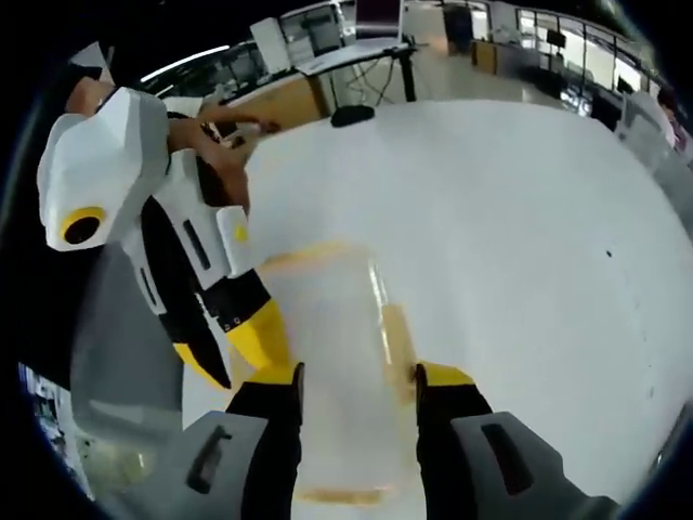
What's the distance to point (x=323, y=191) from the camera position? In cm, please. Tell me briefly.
Along the camera's viewing axis, point (x=323, y=191) is 32.0 cm out.
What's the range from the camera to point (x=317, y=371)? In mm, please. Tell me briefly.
From where the picture was taken, point (x=317, y=371) is about 191 mm away.
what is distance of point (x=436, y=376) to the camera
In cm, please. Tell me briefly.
Measured from the camera, point (x=436, y=376) is 8.6 cm away.
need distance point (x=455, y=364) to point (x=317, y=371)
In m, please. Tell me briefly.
Point (x=455, y=364) and point (x=317, y=371) are 0.121 m apart.
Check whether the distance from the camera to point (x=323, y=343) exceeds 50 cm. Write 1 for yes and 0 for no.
0
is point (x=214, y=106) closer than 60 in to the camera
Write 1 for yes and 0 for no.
1
